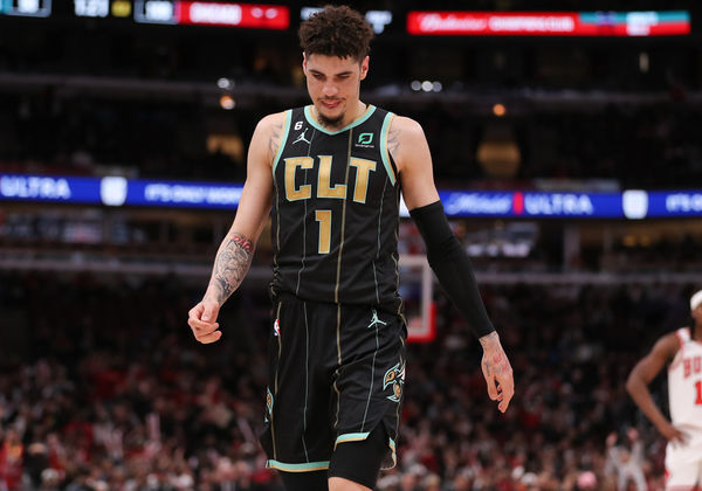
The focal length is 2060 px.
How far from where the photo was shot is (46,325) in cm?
5653

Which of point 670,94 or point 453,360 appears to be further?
point 670,94

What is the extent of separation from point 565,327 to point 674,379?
4339 cm

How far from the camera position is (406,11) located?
66062 millimetres

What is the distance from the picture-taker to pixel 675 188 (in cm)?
5900

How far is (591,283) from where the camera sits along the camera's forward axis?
6244 centimetres

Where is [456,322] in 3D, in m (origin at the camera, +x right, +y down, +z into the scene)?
(3.00, 2.17, 58.37)

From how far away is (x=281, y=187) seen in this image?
8664 mm

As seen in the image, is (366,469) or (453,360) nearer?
(366,469)

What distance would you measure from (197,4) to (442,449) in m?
24.6

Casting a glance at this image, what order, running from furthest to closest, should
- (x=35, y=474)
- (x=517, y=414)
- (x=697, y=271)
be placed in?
(x=697, y=271)
(x=517, y=414)
(x=35, y=474)

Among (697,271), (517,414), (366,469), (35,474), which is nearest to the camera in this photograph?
(366,469)

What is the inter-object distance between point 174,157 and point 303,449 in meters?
54.1

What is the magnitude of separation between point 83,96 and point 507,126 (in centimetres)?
1490

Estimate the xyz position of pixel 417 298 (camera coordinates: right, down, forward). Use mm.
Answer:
(1607, 1294, 50000)

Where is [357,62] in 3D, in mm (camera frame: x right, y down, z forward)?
(27, -757, 8500)

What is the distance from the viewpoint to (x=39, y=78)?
65312 mm

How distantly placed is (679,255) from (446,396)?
14041 millimetres

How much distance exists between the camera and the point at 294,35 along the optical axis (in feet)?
214

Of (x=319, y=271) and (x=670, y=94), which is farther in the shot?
(x=670, y=94)

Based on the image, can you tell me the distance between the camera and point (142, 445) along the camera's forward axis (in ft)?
132

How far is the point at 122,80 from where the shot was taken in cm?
6719

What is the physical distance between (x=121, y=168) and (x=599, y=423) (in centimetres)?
1751
